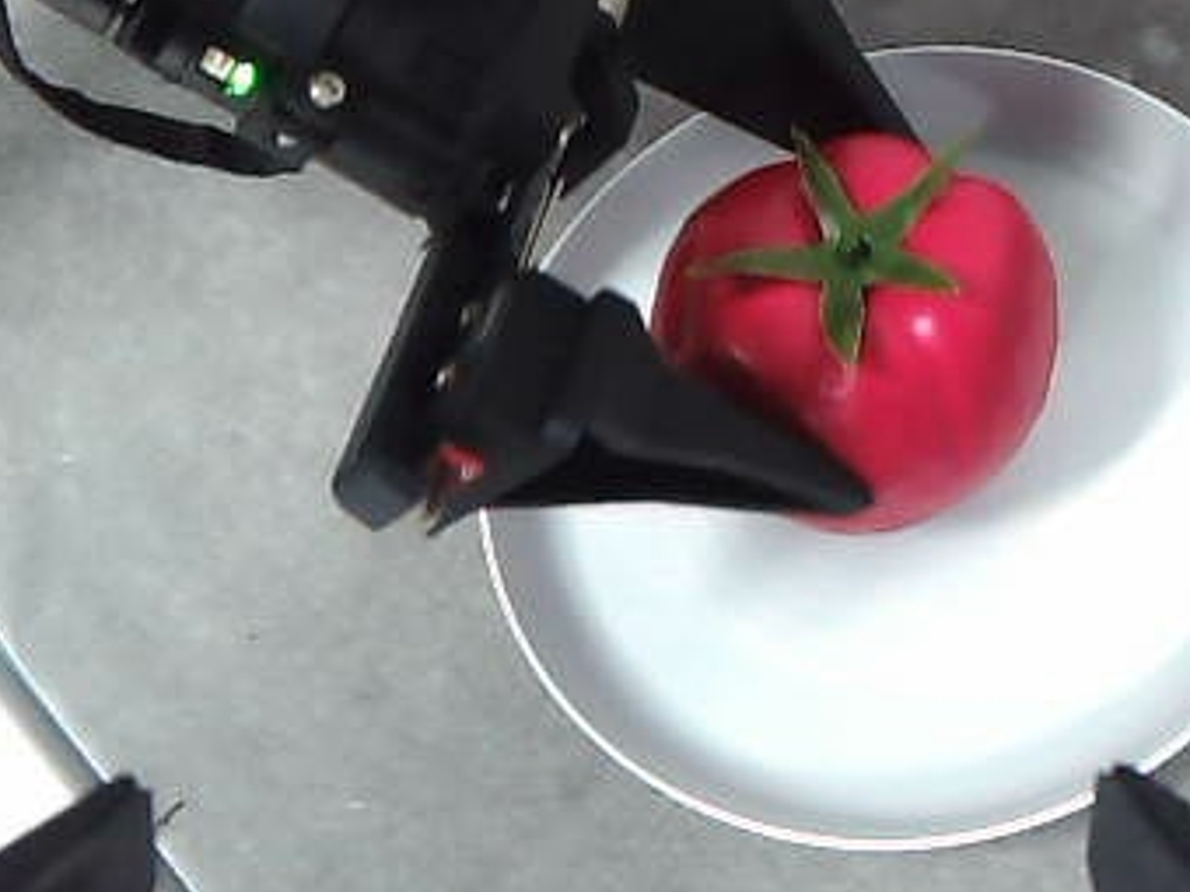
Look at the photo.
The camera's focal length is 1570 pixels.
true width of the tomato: 6.1 cm
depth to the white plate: 32.9 cm
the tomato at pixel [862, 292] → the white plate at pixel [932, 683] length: 9.3 cm
